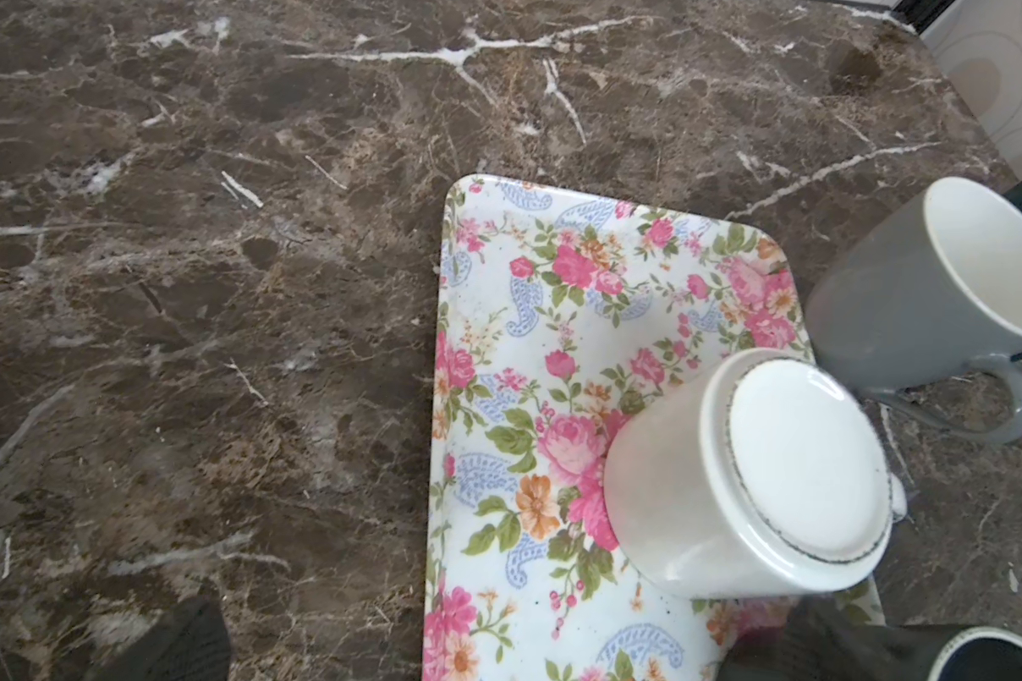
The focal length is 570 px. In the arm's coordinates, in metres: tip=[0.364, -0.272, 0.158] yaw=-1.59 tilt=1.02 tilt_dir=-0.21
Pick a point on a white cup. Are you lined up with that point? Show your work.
White cup: at (754, 495)
Where the gripper would land if it went straight down: (383, 655)
Offset right in the picture ≈ 0.108 m
Offset up in the picture ≈ 0.041 m
Picture right, in the arm's axes = (cos(yaw), sin(yaw)) = (cos(-1.59), sin(-1.59)) = (-0.019, -1.000)
Picture up, in the arm's axes = (-sin(yaw), cos(yaw)) = (1.000, -0.019)
Move = offset right × picture right + offset up × picture up = 0.108 × (-0.019, -1.000) + 0.041 × (1.000, -0.019) = (0.039, -0.109) m
Goal = tip + move = (0.364, -0.272) + (0.039, -0.109) = (0.403, -0.381) m
Length of the move = √(0.039² + (-0.109)²) = 0.116 m
Lined up (within 0.02 m)? 0.116 ≥ 0.02, so no
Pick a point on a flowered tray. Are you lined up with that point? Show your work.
Flowered tray: at (601, 298)
Where the gripper would land if it went straight down: (383, 655)
Offset right in the picture ≈ 0.103 m
Offset up in the picture ≈ 0.159 m
Picture right, in the arm's axes = (cos(yaw), sin(yaw)) = (cos(-1.59), sin(-1.59)) = (-0.019, -1.000)
Picture up, in the arm's axes = (-sin(yaw), cos(yaw)) = (1.000, -0.019)
Move = offset right × picture right + offset up × picture up = 0.103 × (-0.019, -1.000) + 0.159 × (1.000, -0.019) = (0.157, -0.106) m
Goal = tip + move = (0.364, -0.272) + (0.157, -0.106) = (0.521, -0.378) m
Length of the move = √(0.157² + (-0.106)²) = 0.189 m
Lined up (within 0.02 m)? 0.189 ≥ 0.02, so no
